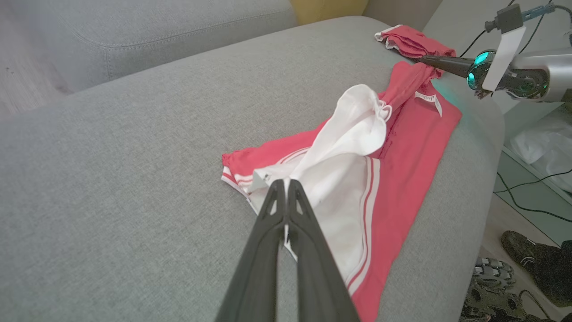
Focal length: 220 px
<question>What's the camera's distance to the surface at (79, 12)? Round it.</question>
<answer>0.36 m.</answer>
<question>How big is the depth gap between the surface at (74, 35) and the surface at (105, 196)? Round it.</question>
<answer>0.17 m.</answer>
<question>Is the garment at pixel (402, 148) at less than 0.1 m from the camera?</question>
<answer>Nope.</answer>
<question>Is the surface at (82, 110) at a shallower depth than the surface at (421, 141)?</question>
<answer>Yep.</answer>
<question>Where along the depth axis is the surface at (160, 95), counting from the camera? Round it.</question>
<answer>0.26 m.</answer>
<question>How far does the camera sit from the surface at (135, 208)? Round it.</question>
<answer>0.18 m.</answer>
